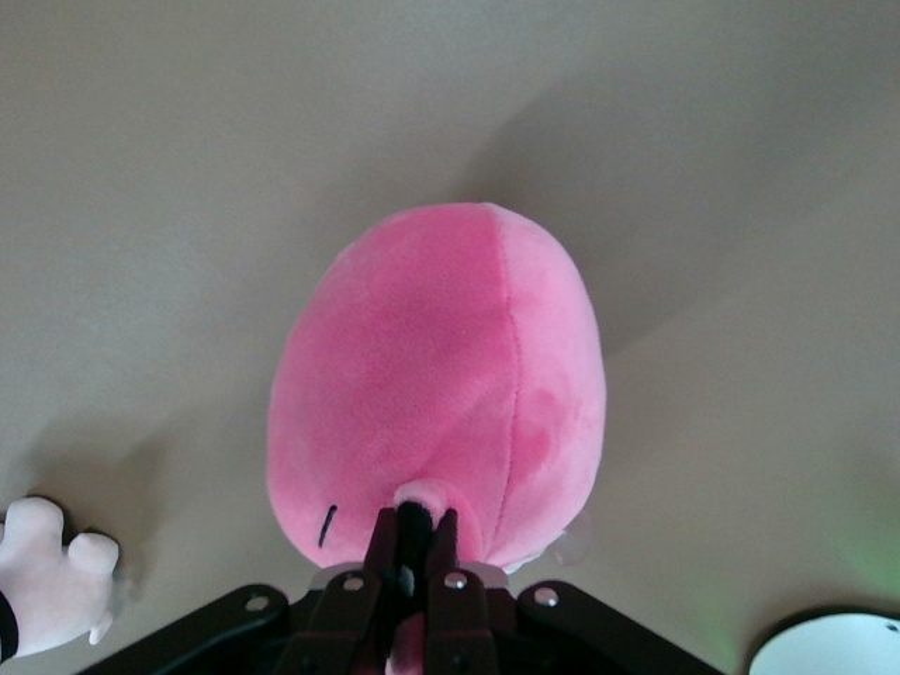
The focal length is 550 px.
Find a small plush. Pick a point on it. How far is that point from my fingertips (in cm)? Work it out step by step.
Where the fingertips would meet: pixel (417, 537), depth ≈ 16.4 cm
Small plush: pixel (54, 584), depth ≈ 42.9 cm
Ahead = object depth - fingertip depth = 42.9 - 16.4 = 26.5 cm
Right of the fingertips ≈ -30.7 cm
Down from the fingertips ≈ 13.5 cm
Straight-line distance = √(ahead² + right² + down²) = √(26.5² + (-30.7)² + 13.5²) = 42.7 cm
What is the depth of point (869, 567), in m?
0.457
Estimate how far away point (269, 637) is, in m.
0.106
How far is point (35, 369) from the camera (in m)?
0.402
